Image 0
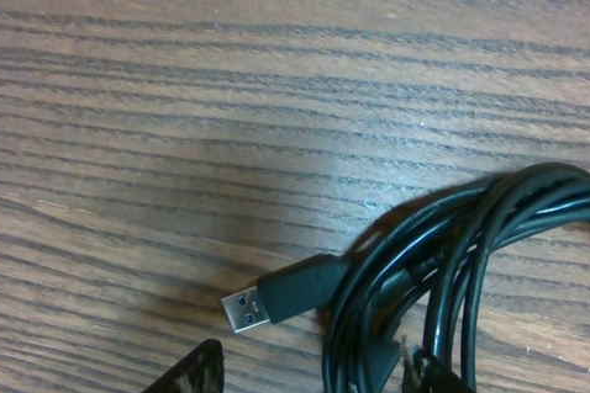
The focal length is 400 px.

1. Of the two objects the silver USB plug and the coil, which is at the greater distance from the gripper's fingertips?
the coil
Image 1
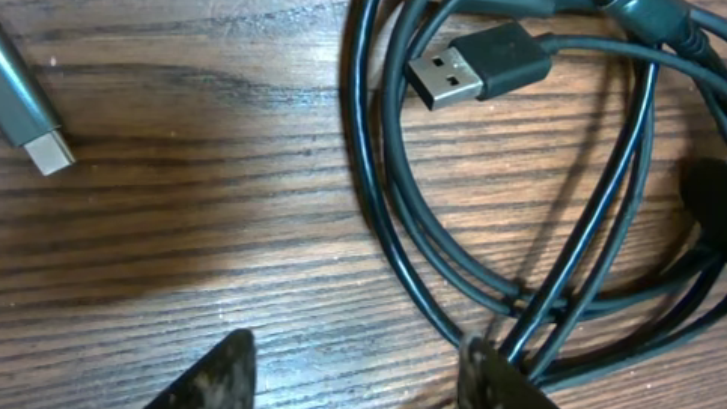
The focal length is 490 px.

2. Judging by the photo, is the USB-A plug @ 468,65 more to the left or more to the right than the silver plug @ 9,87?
right
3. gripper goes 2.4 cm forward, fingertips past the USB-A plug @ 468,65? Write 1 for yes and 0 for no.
0
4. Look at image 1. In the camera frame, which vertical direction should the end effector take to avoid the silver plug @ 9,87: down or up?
down
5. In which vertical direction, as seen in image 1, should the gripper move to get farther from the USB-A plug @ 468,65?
down
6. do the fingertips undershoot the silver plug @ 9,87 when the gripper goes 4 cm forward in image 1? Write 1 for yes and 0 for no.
0
